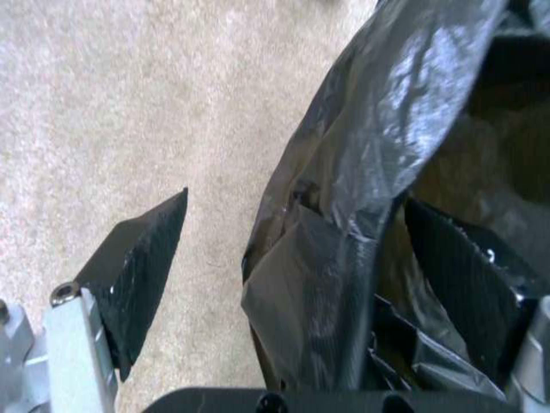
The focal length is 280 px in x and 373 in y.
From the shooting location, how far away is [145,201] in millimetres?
328

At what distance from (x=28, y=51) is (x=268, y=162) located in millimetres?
280

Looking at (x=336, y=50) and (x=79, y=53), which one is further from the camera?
(x=336, y=50)

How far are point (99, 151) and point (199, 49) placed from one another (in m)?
0.148

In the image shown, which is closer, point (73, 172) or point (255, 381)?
point (73, 172)

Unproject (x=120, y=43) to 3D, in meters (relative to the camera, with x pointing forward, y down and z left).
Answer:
(0.323, -0.142, 0.180)

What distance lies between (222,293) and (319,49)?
0.277m

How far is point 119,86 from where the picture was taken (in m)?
0.323

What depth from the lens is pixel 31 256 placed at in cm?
30.1

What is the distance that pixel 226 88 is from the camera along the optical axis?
0.352 meters

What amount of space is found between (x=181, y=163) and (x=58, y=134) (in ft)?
0.436

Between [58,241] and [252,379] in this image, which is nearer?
[58,241]

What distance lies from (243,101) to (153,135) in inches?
4.51

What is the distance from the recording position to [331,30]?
1.270ft

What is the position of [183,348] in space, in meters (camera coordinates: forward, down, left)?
(0.337, 0.129, 0.110)

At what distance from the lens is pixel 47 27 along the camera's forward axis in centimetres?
30.6

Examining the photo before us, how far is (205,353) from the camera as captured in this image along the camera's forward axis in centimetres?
34.3

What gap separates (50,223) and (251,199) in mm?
226

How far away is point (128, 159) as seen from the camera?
324mm

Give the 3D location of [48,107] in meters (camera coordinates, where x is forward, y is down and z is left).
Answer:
(0.306, -0.082, 0.250)

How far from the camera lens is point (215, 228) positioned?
347mm
